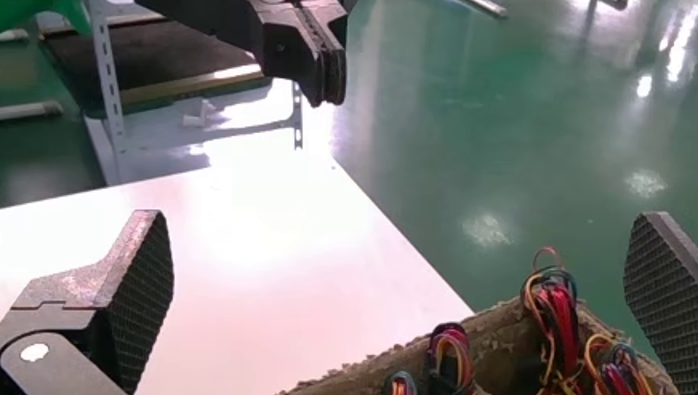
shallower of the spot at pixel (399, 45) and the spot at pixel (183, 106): The spot at pixel (183, 106)
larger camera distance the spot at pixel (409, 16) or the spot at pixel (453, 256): The spot at pixel (409, 16)
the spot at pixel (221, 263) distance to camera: 0.92 meters
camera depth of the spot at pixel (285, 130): 1.90 meters
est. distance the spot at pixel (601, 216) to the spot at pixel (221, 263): 1.57 meters
